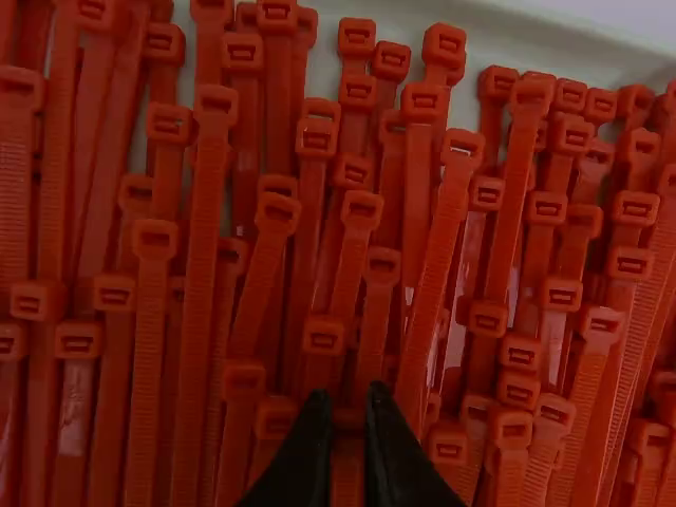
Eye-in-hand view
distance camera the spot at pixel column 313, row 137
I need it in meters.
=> Its depth is about 0.091 meters.
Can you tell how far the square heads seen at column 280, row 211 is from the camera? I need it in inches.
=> I'd estimate 3.6 inches.
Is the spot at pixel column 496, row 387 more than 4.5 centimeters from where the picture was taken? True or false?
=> true
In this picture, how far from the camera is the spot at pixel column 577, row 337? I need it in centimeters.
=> 10.2 centimeters or so.
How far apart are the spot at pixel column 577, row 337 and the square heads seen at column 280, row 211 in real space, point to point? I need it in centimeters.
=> Roughly 7.9 centimeters.
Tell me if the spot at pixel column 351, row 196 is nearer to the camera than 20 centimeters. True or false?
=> true
